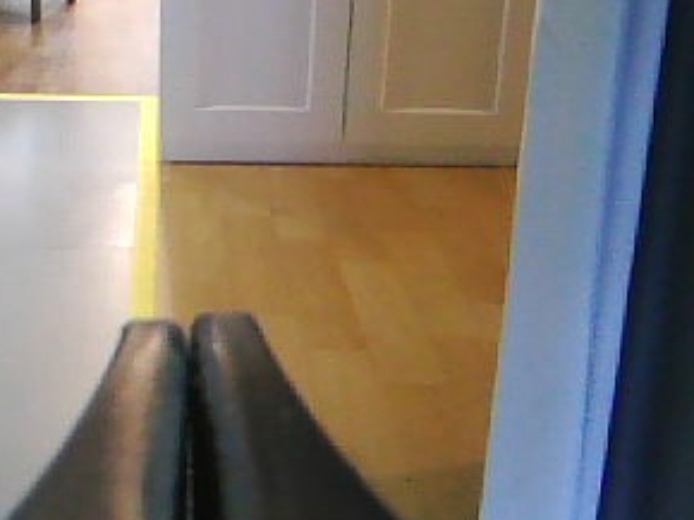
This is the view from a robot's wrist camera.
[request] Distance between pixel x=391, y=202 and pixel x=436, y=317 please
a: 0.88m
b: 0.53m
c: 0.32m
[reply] b
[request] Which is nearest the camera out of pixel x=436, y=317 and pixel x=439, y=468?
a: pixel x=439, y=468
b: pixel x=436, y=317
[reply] a
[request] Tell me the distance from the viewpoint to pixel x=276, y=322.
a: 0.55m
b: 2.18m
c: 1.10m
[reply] b
